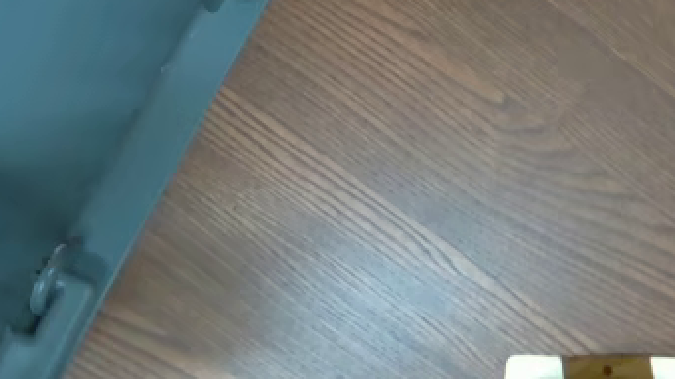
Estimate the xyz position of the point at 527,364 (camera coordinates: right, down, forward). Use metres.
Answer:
(0.142, 0.130, 0.470)

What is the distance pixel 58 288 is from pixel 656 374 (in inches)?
18.40

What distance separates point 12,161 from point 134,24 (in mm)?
115

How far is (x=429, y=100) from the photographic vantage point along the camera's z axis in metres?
0.48

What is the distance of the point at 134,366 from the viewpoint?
42.7cm

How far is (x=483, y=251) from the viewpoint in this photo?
0.48 metres

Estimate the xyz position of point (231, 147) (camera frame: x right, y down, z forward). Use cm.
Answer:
(-7.3, -2.9, 45.5)

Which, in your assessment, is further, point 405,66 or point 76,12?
point 405,66

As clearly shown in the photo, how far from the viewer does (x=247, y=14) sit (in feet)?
0.57

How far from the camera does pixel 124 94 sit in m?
0.42

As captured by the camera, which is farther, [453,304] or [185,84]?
[453,304]

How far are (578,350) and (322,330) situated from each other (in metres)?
0.20

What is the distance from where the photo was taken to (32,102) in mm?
414

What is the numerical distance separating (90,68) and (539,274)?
1.135 feet

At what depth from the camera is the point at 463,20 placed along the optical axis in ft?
1.63

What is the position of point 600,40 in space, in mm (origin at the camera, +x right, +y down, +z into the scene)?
(213, -120, 514)

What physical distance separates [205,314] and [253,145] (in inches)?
4.75

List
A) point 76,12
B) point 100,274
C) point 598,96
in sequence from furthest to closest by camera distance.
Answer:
point 598,96 > point 76,12 > point 100,274

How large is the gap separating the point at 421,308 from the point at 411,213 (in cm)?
7.0

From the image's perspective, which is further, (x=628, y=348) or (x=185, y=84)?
(x=628, y=348)

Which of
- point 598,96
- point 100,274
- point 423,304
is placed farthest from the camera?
point 598,96

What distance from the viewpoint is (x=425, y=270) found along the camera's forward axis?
1.531 ft

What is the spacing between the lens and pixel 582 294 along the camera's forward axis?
48.4cm
